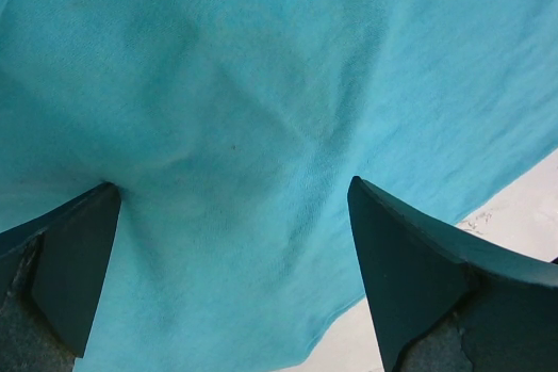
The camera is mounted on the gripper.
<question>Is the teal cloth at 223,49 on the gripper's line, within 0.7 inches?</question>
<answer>no</answer>
